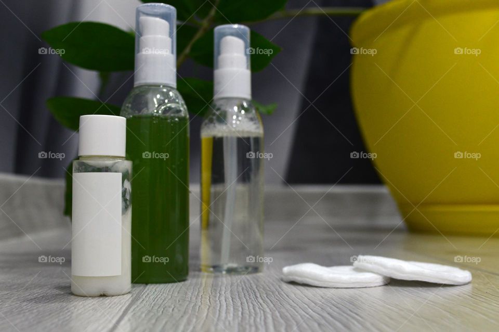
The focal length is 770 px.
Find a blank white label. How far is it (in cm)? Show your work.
Pixel: (96, 225)
Endpoints: (95, 276), (97, 173)
Span in the image = √((97 − 95)² + (276 − 173)²) = 103 px
Real span ≈ 4.7 cm
Depth = focal length × real span ÷ span in the image = 770 × 4.7 ÷ 103 = 35.1 cm
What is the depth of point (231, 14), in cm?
49.4
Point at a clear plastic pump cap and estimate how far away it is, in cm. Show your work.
Pixel: (155, 45)
Endpoints: (155, 3), (155, 83)
Span in the image = 83 − 3 = 80 px
Real span ≈ 4.2 cm
Depth = focal length × real span ÷ span in the image = 770 × 4.2 ÷ 80 = 40.4 cm
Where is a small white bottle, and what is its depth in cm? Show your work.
Pixel: (101, 208)
Endpoints: (101, 294), (102, 115)
Span in the image = √((102 − 101)² + (294 − 115)²) = 179 px
Real span ≈ 8.3 cm
Depth = focal length × real span ÷ span in the image = 770 × 8.3 ÷ 179 = 35.7 cm
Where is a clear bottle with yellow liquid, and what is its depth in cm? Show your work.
Pixel: (232, 162)
Endpoints: (232, 25), (232, 272)
Span in the image = 272 − 25 = 247 px
Real span ≈ 14.0 cm
Depth = focal length × real span ÷ span in the image = 770 × 14.0 ÷ 247 = 43.6 cm
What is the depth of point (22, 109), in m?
0.585
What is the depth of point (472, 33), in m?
0.548
